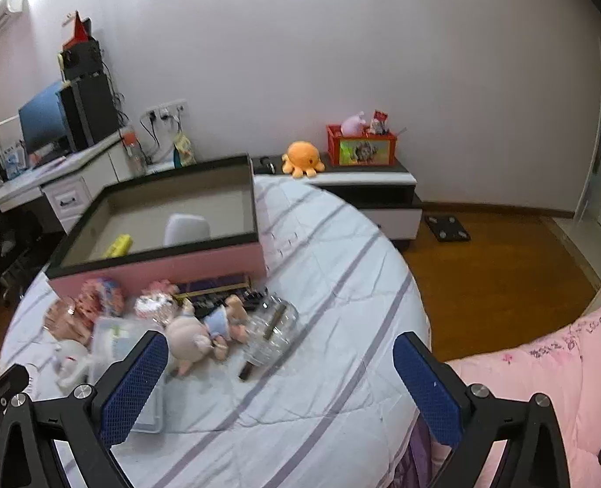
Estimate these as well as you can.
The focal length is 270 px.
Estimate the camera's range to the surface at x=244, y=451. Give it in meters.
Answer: 0.14 meters.
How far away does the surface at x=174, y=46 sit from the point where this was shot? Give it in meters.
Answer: 0.99 meters.
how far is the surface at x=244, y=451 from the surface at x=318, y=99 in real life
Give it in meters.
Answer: 1.43 meters.
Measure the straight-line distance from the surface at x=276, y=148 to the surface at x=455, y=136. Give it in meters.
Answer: 1.09 meters.
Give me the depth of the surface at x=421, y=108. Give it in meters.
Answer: 1.28 meters.
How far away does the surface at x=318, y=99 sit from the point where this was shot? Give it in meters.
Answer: 1.25 meters.
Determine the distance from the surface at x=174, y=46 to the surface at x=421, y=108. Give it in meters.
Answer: 1.36 meters.
